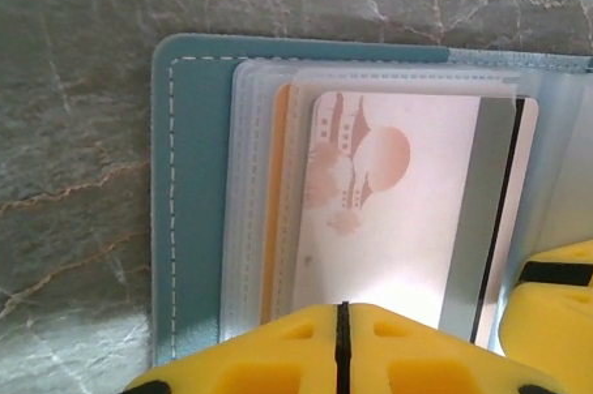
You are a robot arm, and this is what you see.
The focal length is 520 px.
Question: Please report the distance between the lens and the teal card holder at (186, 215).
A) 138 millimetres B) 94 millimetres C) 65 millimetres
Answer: B)

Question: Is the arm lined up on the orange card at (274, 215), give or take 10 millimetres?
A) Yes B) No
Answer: B)

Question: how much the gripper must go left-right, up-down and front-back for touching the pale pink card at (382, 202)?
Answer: Right 8 millimetres / up 15 millimetres / forward 19 millimetres.

